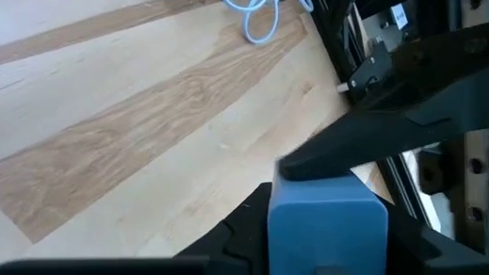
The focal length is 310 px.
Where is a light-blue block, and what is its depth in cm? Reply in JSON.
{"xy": [327, 214], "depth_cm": 7.1}
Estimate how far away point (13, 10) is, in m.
0.175
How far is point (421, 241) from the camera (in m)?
0.066
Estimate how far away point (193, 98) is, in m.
0.260
